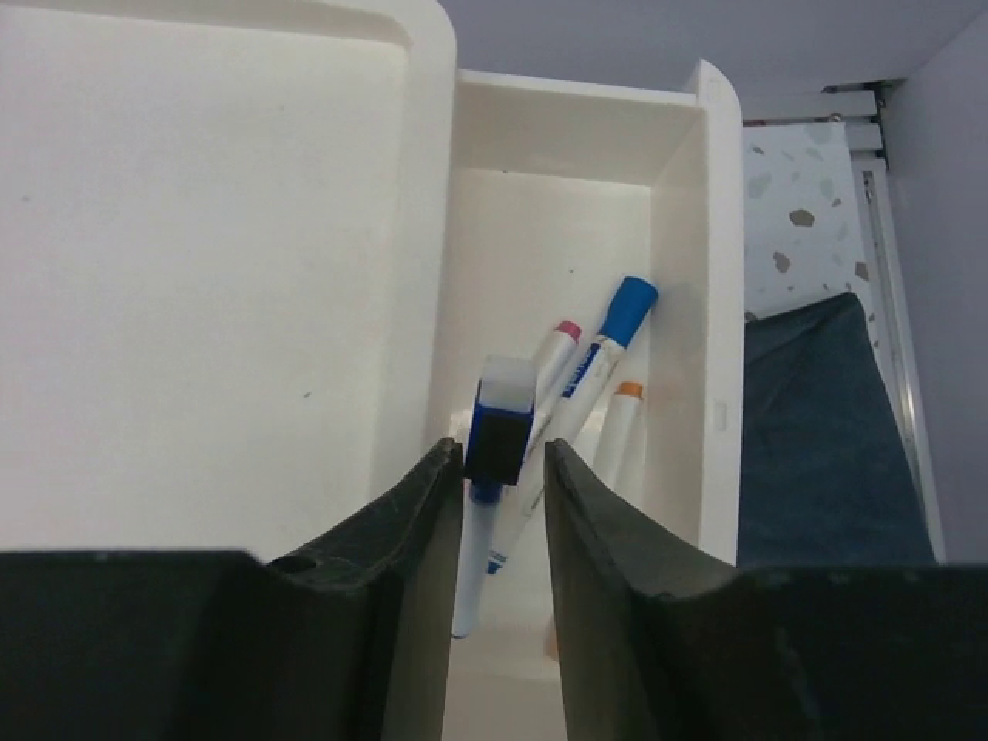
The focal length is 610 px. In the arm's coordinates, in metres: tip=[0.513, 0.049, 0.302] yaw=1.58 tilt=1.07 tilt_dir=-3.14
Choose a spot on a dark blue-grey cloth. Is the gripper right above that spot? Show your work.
Dark blue-grey cloth: pixel (828, 494)
Where the gripper would land: (500, 453)
Gap right in the image ≈ 0.226 m
Gap up in the image ≈ -0.008 m
Image right, in the arm's axes = (cos(yaw), sin(yaw)) = (cos(1.58), sin(1.58)) = (-0.009, 1.000)
Image up, in the arm's axes = (-sin(yaw), cos(yaw)) = (-1.000, -0.009)
Move = gap right × image right + gap up × image up = 0.226 × (-0.009, 1.000) + (-0.008) × (-1.000, -0.009) = (0.006, 0.226) m
New position = tip + move = (0.513, 0.049) + (0.006, 0.226) = (0.519, 0.275) m
Length of the move = √(0.006² + 0.226²) = 0.226 m
Lined up (within 0.02 m)? 0.226 ≥ 0.02, so no
